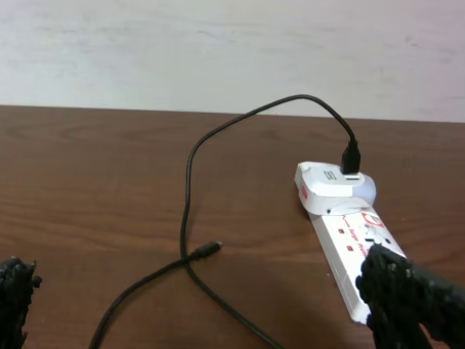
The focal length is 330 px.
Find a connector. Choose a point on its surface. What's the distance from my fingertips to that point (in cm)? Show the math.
Where the fingertips would meet: at (184, 285), depth ≈ 9.5 cm
Connector: at (350, 159), depth ≈ 32.9 cm
Ahead = object depth − fingertip depth = 32.9 − 9.5 = 23.4 cm
Right of the fingertips ≈ 16.4 cm
Down from the fingertips ≈ -3.9 cm
Distance = √(ahead² + right² + down²) = √(23.4² + 16.4² + (-3.9)²) = 28.8 cm
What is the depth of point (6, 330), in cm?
8.3
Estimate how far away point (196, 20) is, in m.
0.531
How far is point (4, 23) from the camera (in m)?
0.550
